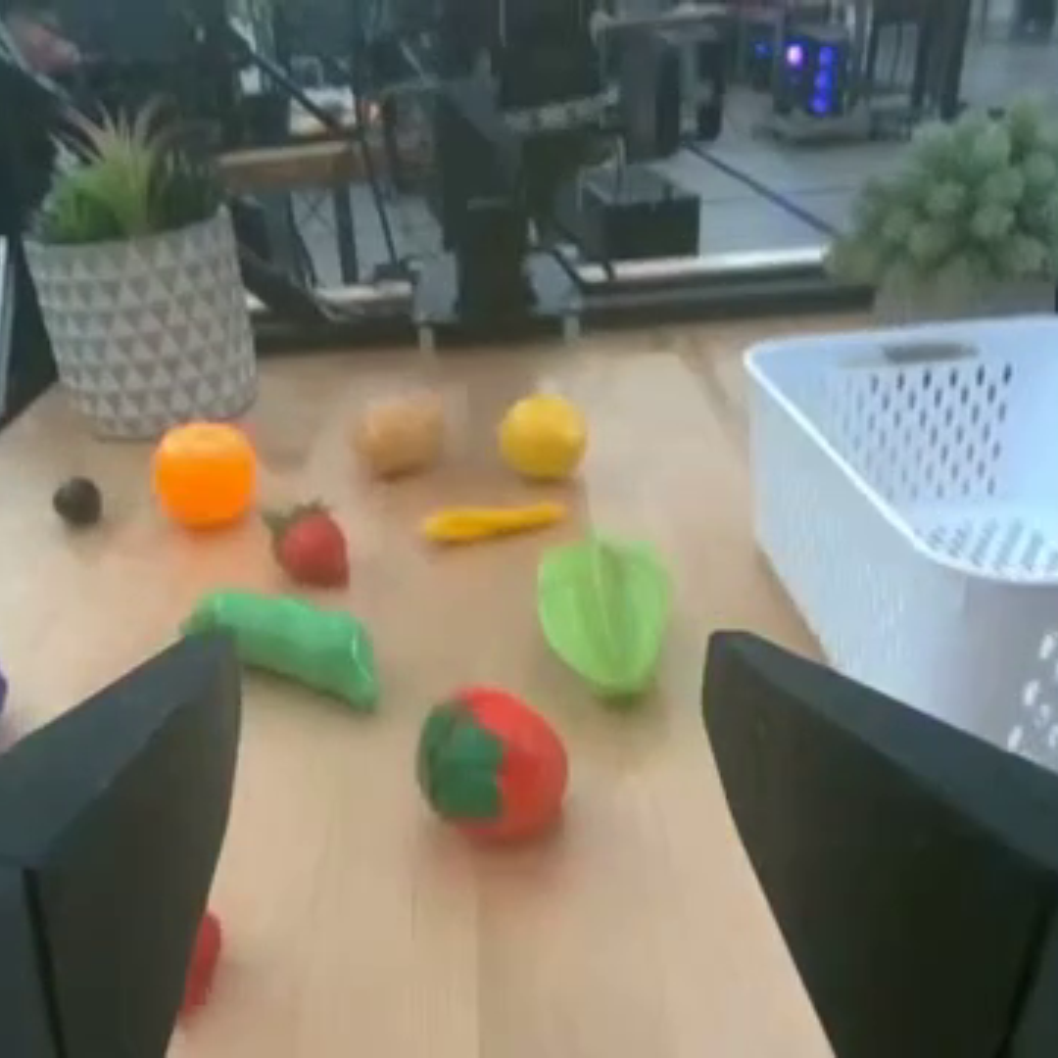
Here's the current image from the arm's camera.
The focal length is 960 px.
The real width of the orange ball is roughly 50 mm.
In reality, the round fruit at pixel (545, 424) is 45 mm wide.
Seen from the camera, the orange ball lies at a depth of 479 mm.
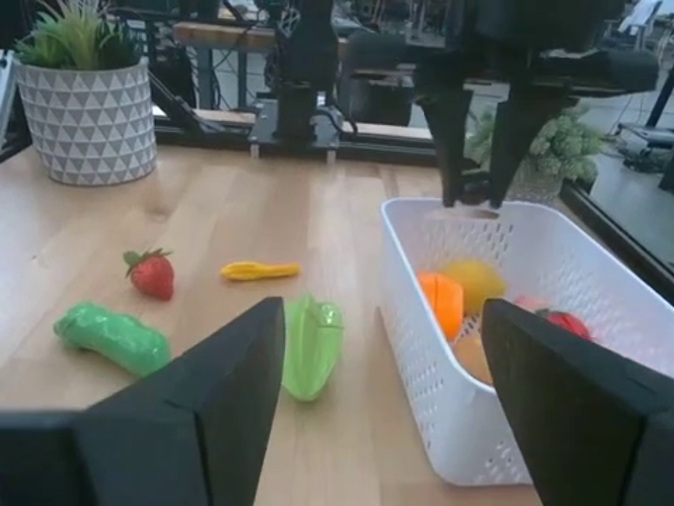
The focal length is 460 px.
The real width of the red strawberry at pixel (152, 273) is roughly 32 mm.
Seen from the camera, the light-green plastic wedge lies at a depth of 288 mm.
